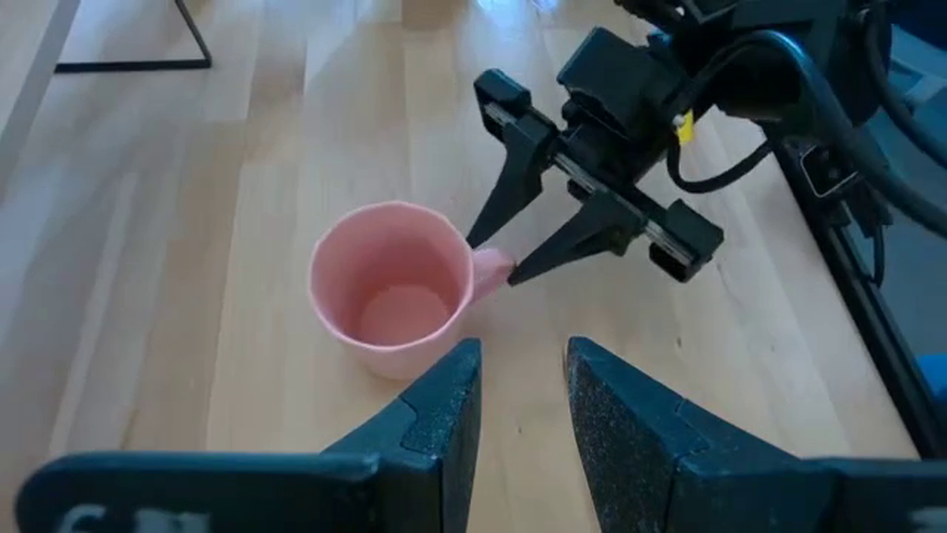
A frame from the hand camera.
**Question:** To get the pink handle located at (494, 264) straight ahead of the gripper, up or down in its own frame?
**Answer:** You'd move down.

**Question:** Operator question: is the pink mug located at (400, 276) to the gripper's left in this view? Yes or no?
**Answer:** Yes

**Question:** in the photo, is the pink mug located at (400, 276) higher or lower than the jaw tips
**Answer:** In the photo, the pink mug located at (400, 276) appears higher than the jaw tips.

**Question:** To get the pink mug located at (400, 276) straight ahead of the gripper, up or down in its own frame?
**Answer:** Go down.

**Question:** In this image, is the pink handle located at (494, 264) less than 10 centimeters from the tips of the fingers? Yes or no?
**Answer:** No

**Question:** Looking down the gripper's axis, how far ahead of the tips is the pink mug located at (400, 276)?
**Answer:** Close to 8.8 inches.

